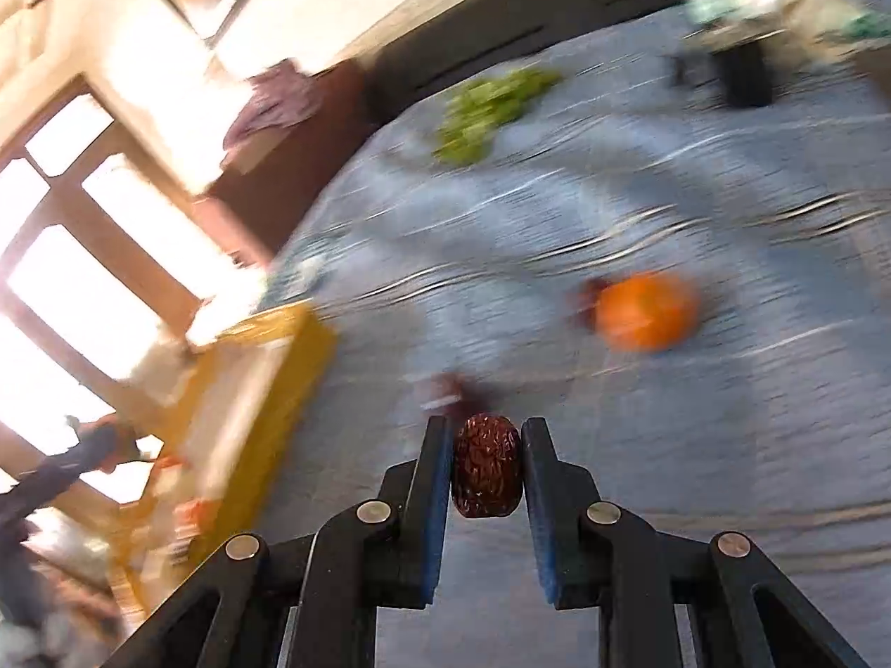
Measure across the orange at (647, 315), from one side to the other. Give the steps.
Physical size ≈ 3.4 cm
Opposite edges: (647, 272), (647, 351)
Size in pixels = 351 − 272 = 79 px
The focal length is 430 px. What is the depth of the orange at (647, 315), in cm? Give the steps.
Depth = focal length × physical size ÷ size in pixels = 430 × 3.4 ÷ 79 = 18.5 cm
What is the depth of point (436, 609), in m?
0.162
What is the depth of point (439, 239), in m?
0.356
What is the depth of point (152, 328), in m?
2.526
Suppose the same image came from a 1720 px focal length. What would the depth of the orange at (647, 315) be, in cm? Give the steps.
Depth = focal length × physical size ÷ size in pixels = 1720 × 3.4 ÷ 79 = 74.0 cm
